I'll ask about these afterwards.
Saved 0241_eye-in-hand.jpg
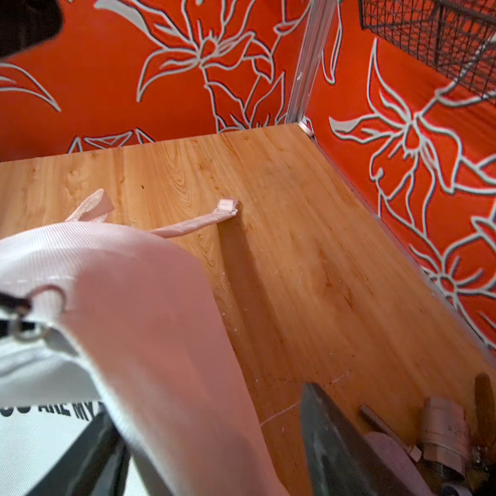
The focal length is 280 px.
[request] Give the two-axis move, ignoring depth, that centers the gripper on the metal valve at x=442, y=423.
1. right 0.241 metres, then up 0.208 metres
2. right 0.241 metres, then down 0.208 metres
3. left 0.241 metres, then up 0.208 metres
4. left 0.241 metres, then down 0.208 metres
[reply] 2
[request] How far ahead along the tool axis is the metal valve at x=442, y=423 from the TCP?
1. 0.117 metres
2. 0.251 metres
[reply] 1
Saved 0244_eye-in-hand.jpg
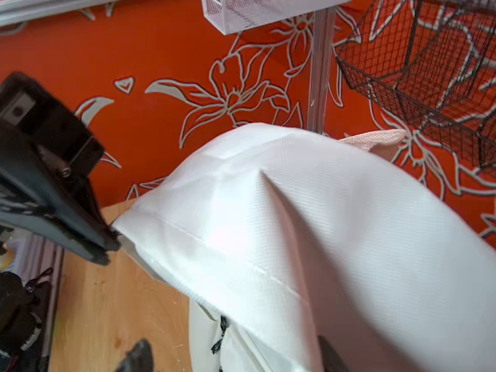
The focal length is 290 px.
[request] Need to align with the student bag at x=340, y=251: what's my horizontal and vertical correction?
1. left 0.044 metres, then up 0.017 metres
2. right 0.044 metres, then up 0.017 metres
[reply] 2
